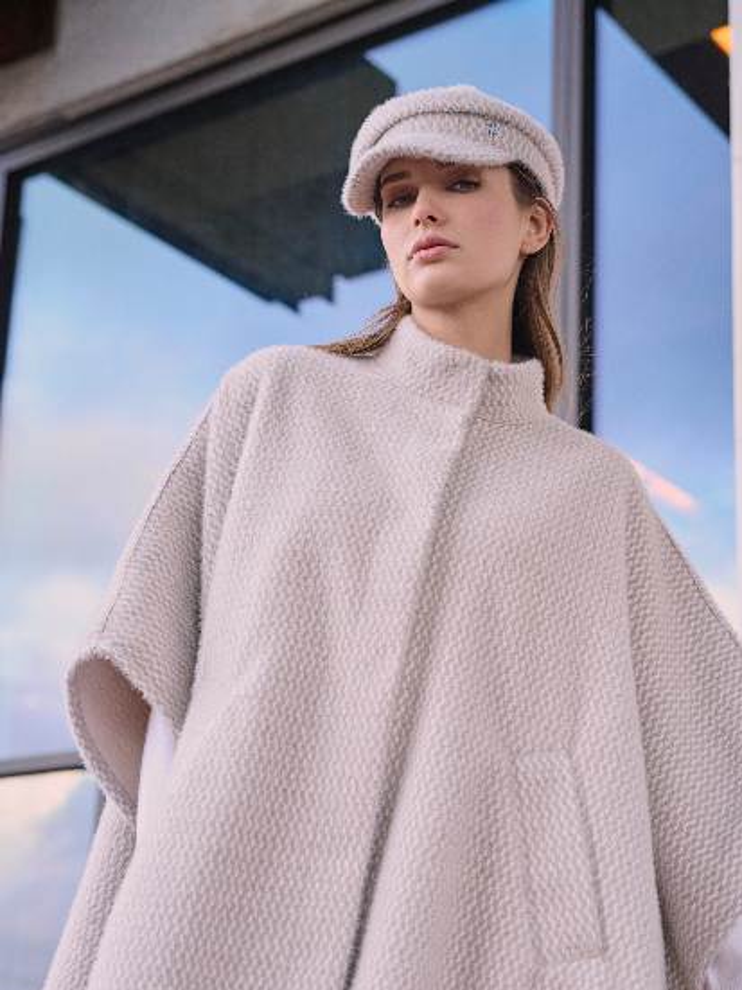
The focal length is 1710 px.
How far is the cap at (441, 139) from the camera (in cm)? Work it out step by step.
Edges: (348, 165), (563, 158)
Real span ≈ 20.5 cm
Apparent span = √((563 - 348)² + (165 - 158)²) = 215 px
Depth = focal length · real span / apparent span = 1710 · 20.5 / 215 = 163.0 cm
